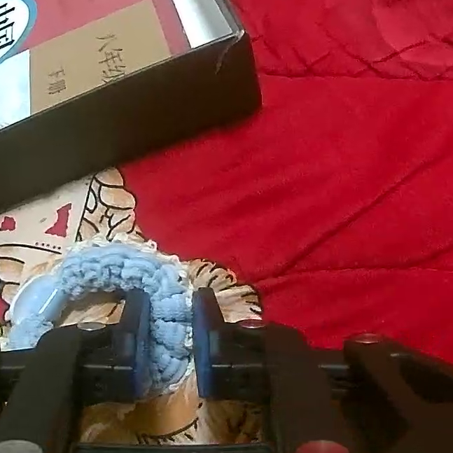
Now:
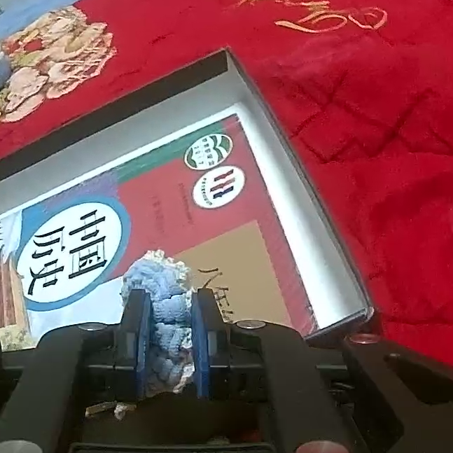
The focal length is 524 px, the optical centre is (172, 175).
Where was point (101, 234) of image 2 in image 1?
[10, 20]
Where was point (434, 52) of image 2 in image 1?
out of view
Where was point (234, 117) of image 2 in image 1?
out of view
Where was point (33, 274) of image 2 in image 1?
out of view
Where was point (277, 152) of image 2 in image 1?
out of view
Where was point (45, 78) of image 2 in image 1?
out of view
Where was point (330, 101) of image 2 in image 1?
out of view
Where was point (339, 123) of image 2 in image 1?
out of view
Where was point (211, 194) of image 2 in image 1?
out of view
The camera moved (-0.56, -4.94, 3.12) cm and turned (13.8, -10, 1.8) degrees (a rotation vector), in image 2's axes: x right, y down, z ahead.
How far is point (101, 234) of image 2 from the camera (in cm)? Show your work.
In image 1: (10, 20)
Lens distortion: too large to triangulate
Estimated depth ≈ 29.1 cm
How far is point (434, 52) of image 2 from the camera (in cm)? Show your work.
In image 1: out of view, so can't triangulate
Estimated depth ≈ 24.5 cm
